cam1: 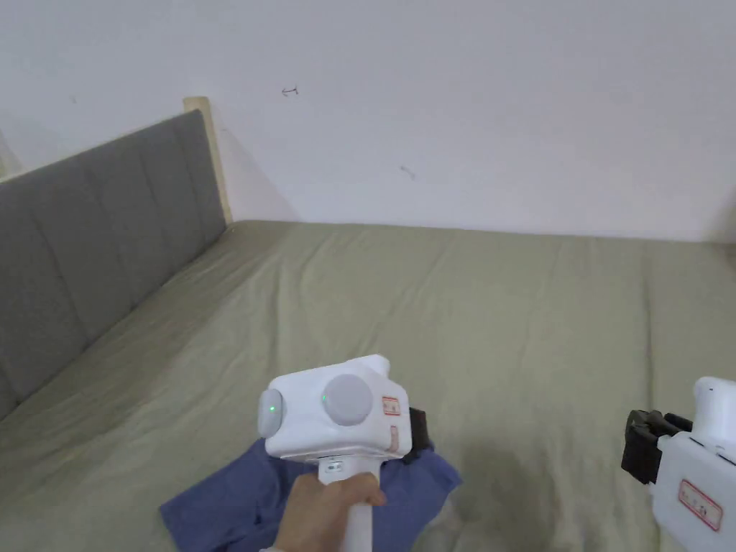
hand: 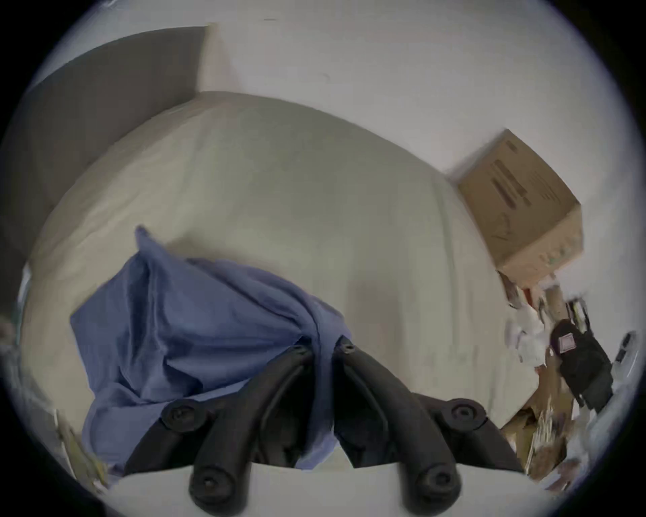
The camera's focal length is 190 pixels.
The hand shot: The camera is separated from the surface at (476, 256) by 517 millimetres.
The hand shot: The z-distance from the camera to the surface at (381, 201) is 436 millimetres.
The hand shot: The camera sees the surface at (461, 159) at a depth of 783 millimetres.
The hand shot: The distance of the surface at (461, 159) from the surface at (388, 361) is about 1111 millimetres.
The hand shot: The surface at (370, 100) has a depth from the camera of 631 millimetres.
